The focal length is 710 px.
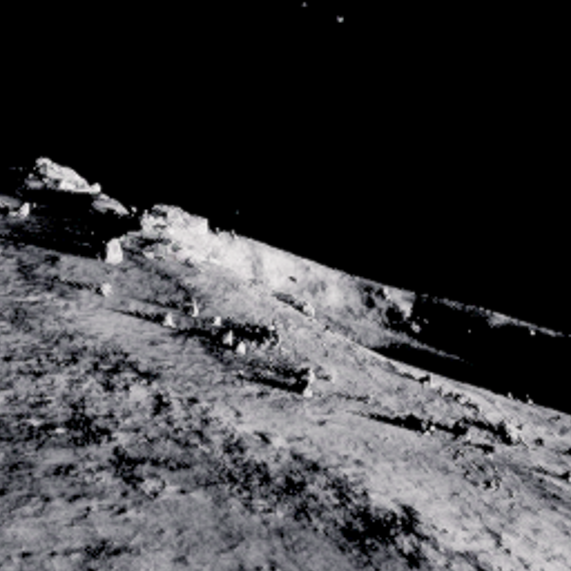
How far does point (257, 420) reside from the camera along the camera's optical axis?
106 ft

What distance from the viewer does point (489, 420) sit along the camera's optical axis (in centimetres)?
6396

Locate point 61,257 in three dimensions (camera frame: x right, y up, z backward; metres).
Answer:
(-24.68, 2.82, -75.96)

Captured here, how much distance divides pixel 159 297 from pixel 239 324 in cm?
865

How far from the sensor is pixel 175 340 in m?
54.5

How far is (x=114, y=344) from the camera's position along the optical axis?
4371 cm

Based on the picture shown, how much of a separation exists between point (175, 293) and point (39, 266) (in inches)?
560

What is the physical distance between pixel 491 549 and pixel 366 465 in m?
9.54

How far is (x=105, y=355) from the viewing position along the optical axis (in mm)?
38314

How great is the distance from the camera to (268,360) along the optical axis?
58.1 m

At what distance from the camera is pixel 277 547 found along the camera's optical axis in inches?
561

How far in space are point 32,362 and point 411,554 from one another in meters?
19.8

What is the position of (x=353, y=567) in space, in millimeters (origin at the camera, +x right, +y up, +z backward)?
(1297, -5700, -14314)

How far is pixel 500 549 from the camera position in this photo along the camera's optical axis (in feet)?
68.0

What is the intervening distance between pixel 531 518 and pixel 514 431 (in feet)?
103

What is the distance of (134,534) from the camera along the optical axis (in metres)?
12.4

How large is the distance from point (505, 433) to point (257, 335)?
2303 centimetres

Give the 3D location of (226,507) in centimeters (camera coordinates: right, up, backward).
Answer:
(-147, -530, -1668)
